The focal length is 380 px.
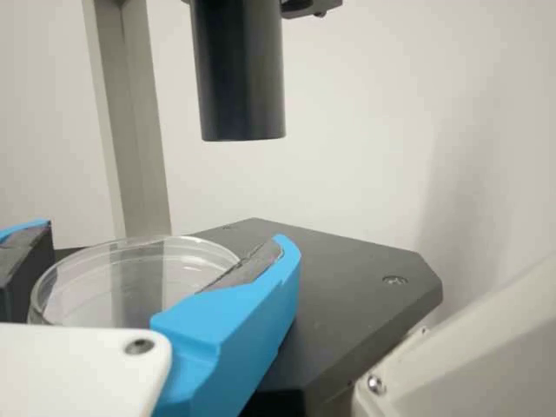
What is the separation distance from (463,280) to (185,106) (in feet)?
1.580

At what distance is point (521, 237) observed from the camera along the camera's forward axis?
0.430 metres

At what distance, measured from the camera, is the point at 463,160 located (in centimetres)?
43.2

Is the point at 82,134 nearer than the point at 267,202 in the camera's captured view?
No

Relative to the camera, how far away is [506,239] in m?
0.438

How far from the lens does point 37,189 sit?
1.063 m

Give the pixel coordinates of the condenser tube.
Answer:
(240, 69)

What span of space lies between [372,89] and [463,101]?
0.335ft

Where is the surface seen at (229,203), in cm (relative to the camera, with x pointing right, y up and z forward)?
(-7.4, 0.9, 62.9)

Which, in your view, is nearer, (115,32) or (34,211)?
(115,32)

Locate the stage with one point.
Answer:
(357,287)

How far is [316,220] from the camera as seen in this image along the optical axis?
55.4 centimetres

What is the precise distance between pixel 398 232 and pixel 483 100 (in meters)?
0.182

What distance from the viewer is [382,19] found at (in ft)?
1.430

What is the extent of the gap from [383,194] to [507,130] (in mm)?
151

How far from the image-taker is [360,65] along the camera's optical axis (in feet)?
1.514

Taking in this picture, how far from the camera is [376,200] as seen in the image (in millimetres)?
498

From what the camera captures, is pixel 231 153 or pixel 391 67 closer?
pixel 391 67

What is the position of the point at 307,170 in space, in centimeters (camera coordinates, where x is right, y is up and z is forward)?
(4.8, 5.5, 54.0)

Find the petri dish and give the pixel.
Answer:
[131,276]
